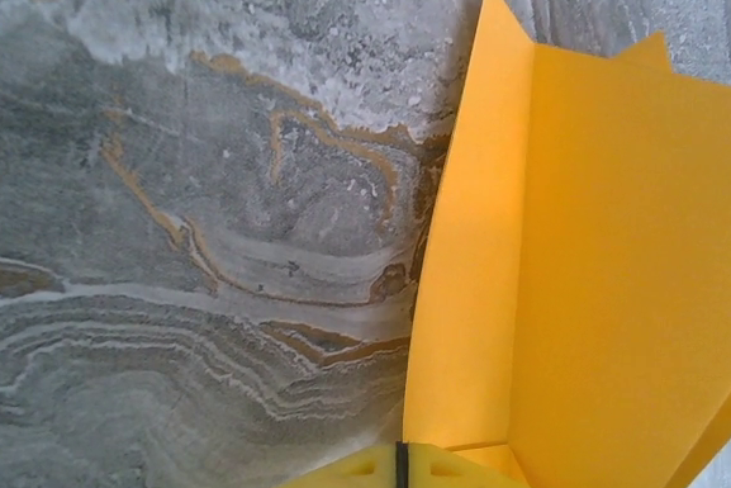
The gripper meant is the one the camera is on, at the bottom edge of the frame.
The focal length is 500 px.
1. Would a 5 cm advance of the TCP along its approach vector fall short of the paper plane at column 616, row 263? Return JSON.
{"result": false}
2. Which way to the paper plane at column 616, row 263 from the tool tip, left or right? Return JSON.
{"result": "right"}
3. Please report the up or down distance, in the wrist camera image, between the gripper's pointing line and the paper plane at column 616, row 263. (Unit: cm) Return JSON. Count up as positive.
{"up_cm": 3.1}
